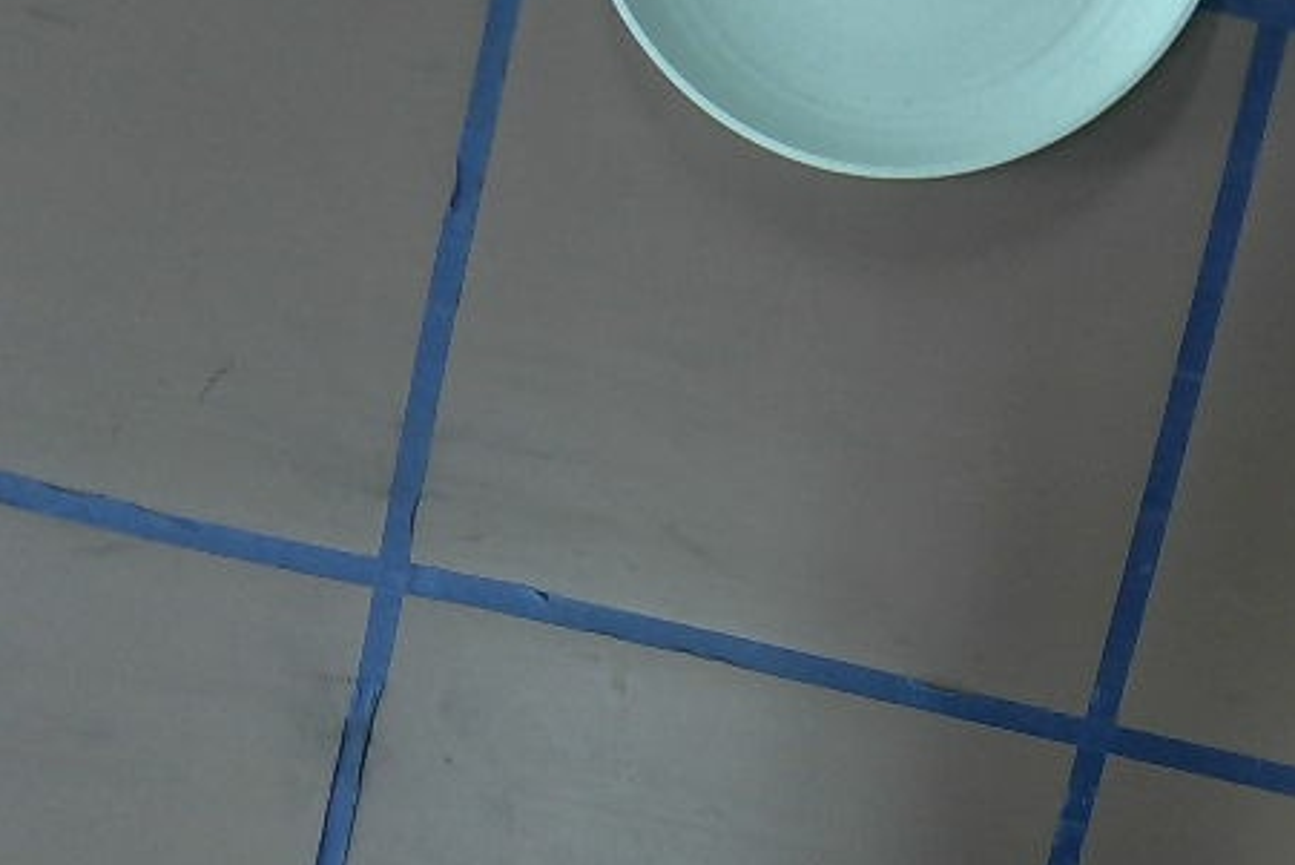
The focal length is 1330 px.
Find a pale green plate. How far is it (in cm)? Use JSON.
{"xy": [877, 30], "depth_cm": 41.9}
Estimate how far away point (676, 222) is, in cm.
43.1
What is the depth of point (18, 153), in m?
0.437
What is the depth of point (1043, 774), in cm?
44.3
